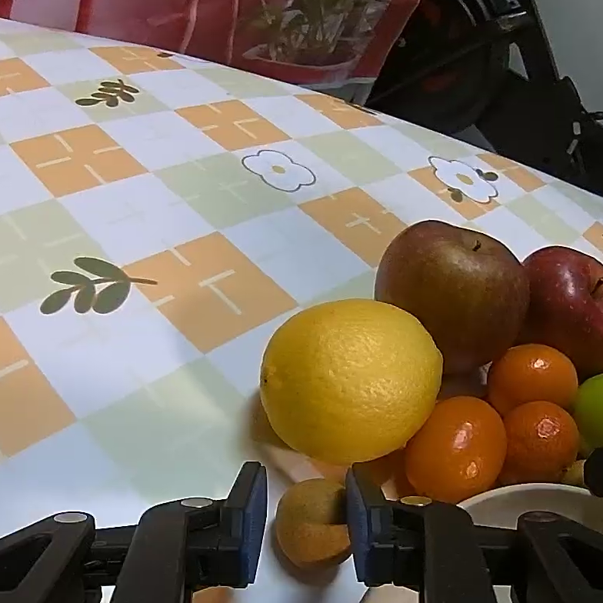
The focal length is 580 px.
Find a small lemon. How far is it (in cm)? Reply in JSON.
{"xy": [348, 371], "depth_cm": 17.2}
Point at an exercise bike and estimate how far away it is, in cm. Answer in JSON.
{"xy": [447, 76], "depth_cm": 125.8}
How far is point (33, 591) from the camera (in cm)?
6.8
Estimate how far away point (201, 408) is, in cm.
20.3
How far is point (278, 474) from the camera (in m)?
0.195
